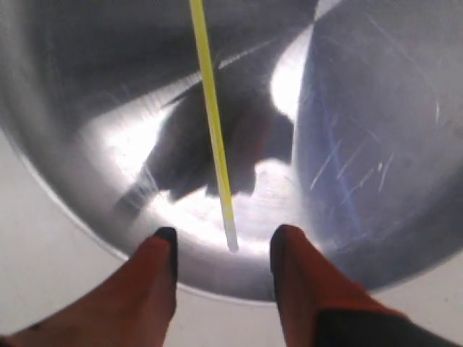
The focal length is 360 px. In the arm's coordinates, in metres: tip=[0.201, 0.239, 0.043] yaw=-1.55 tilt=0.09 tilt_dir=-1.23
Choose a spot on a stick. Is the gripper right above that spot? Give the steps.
Stick: at (210, 108)
Spot straight below the gripper: (218, 191)
Error right in the image ≈ -0.003 m
Error up in the image ≈ 0.039 m
Image right, in the arm's axes = (cos(yaw), sin(yaw)) = (cos(-1.55), sin(-1.55)) = (0.021, -1.000)
Image up, in the arm's axes = (-sin(yaw), cos(yaw)) = (1.000, 0.021)
Move = error right * image right + error up * image up = -0.003 * (0.021, -1.000) + 0.039 * (1.000, 0.021) = (0.039, 0.004) m
New position = tip + move = (0.201, 0.239) + (0.039, 0.004) = (0.240, 0.243) m
Distance to move = sqrt(0.039^2 + 0.004^2) = 0.039 m
Lined up (within 0.02 m)? 0.039 >= 0.02, so no
